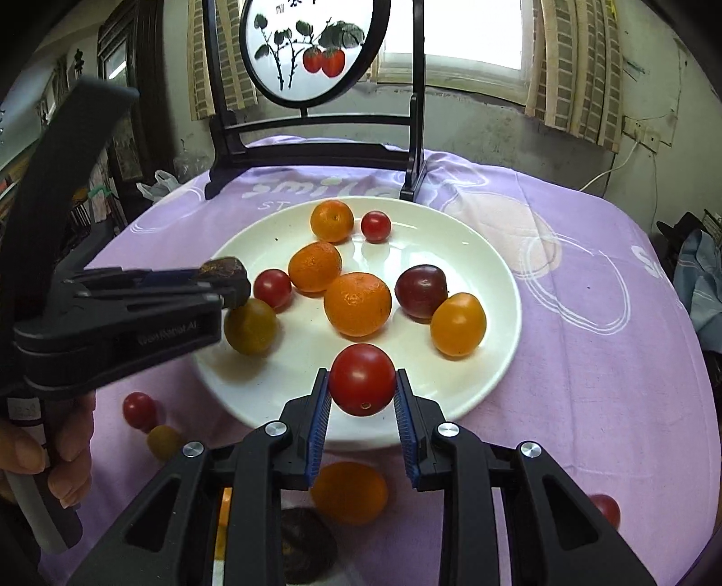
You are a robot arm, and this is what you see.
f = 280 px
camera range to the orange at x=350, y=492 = 4 inches
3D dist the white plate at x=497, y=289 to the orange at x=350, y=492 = 7 inches
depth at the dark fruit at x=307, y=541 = 4 inches
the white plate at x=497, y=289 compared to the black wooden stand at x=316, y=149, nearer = The white plate
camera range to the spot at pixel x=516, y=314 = 7 inches
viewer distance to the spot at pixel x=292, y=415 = 3 inches
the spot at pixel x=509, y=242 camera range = 11 inches
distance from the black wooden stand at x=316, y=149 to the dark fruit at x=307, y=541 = 18 inches
